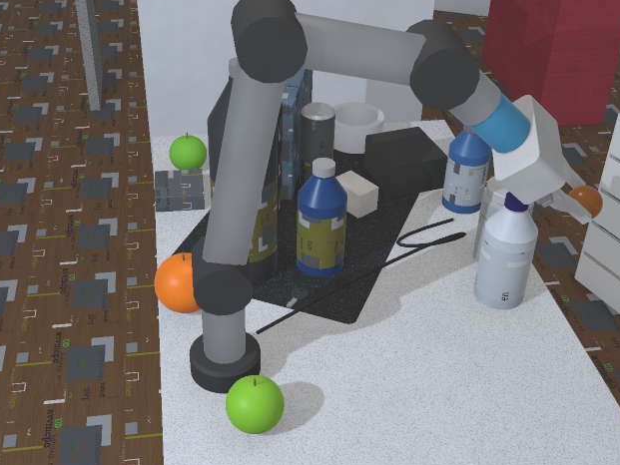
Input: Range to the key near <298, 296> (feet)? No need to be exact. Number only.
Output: 4
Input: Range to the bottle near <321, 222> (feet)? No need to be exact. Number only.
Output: 4
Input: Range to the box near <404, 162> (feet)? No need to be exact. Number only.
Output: 4
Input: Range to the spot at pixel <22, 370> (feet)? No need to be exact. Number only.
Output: 7
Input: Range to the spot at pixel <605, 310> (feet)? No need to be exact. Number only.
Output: 7
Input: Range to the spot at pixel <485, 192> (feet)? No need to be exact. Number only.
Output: 4
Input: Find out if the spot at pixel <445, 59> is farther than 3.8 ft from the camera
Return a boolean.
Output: False
